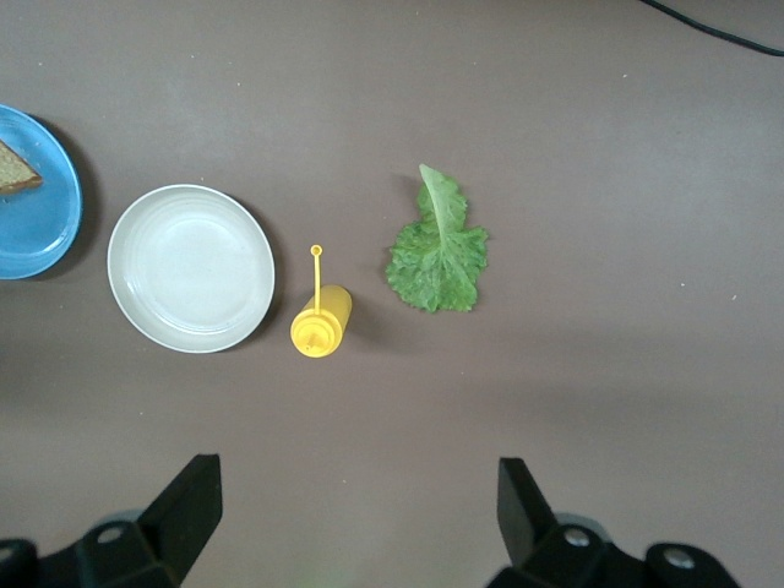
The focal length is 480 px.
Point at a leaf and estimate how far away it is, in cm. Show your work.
Location: (439, 256)
Opposite edges: (421, 308), (461, 196)
Size in pixels = √((461 - 421)² + (308 - 196)²) = 119 px
Physical size ≈ 13.8 cm
Depth = focal length × physical size / size in pixels = 480 × 13.8 / 119 = 55.7 cm
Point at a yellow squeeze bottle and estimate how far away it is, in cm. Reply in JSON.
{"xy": [320, 324], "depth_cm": 43.0}
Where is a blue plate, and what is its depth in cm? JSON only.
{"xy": [39, 217], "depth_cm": 55.5}
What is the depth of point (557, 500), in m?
0.62
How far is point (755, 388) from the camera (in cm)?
58.4
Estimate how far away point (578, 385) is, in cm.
58.9
